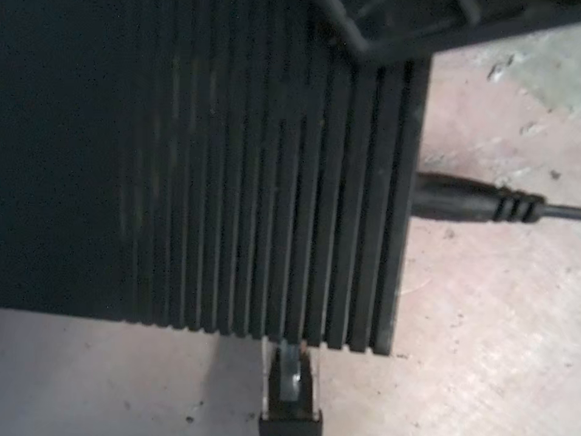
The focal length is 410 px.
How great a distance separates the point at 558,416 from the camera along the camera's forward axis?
3.80 inches

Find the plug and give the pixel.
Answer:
[290, 380]

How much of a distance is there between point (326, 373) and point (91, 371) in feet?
0.202

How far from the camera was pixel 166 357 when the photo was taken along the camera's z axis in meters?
0.101

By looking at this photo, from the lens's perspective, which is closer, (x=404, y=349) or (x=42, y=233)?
(x=42, y=233)

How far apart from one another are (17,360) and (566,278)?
0.457 ft

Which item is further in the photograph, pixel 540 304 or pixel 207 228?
pixel 540 304

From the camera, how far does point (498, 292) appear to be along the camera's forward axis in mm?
96

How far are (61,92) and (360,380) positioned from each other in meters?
0.085

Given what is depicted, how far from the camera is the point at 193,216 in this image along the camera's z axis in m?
0.071

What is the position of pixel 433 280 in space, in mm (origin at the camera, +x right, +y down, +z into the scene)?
(34, 15, 97)

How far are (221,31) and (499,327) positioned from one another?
0.085 m

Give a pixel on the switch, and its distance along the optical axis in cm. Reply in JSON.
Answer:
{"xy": [39, 115], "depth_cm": 7.5}

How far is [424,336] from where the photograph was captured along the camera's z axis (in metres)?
0.098

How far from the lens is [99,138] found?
2.90 inches

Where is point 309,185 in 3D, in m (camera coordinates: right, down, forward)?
(0.003, -0.004, 0.068)

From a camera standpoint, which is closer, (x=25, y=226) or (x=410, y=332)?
(x=25, y=226)

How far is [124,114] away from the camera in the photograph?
7.3cm

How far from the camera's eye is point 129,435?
0.103m
